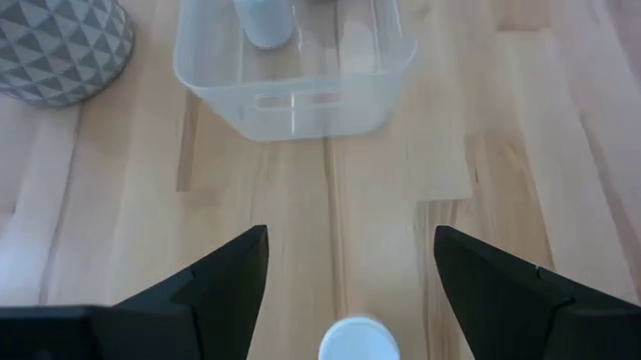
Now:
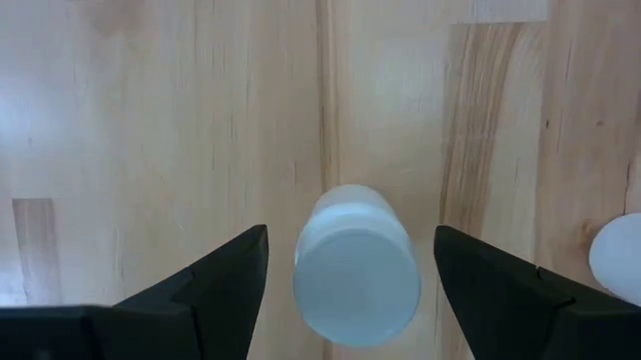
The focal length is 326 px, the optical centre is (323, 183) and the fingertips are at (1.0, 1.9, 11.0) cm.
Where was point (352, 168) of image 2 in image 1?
[356, 299]
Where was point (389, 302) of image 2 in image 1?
out of view
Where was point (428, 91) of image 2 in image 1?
[403, 243]
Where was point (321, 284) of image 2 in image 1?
out of view
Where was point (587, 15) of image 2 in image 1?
[496, 195]
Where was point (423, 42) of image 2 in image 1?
[397, 212]
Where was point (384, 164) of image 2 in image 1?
[379, 295]
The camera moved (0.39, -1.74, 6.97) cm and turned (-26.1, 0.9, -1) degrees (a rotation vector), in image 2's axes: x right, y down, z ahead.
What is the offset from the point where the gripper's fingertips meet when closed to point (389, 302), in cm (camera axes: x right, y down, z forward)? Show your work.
In image 1: out of view, so can't triangulate
Depth ≈ 9.0 cm
Right of the camera = (x - centre x) * depth / focal length = (389 - 323) * 9.0 / 326 = 1.8 cm
Down from the camera = (y - centre y) * depth / focal length = (302 - 183) * 9.0 / 326 = 3.3 cm
From the fingertips = (right, down, depth) - fingertips = (1.8, 3.3, 9.0) - (1.0, 1.9, 11.0) = (0.8, 1.4, -2.0) cm
Would the fingertips close on that exact spot? yes
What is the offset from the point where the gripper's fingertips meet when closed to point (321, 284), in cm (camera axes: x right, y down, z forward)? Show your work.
In image 1: out of view, so can't triangulate
Depth ≈ 9.1 cm
Right of the camera = (x - centre x) * depth / focal length = (321 - 323) * 9.1 / 326 = -0.1 cm
Down from the camera = (y - centre y) * depth / focal length = (284 - 183) * 9.1 / 326 = 2.8 cm
From the fingertips = (right, down, depth) - fingertips = (-0.1, 2.8, 9.1) - (1.0, 1.9, 11.0) = (-1.1, 0.9, -1.9) cm
Would the fingertips close on that exact spot? yes
